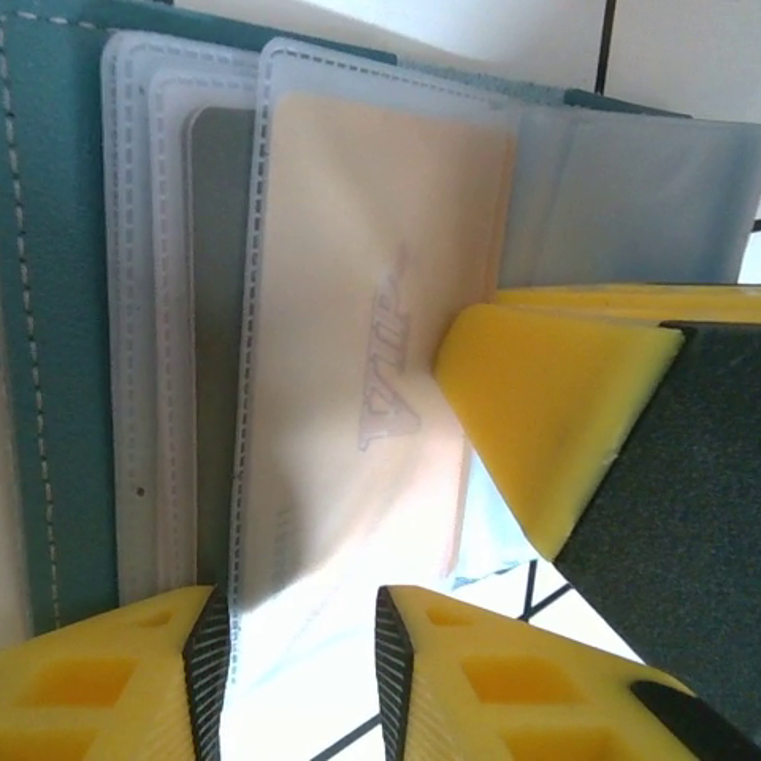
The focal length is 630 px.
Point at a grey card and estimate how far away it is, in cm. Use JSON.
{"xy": [221, 133], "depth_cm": 7.3}
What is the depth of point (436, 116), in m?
0.090
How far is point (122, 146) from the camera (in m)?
0.068
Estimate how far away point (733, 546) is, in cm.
7.1
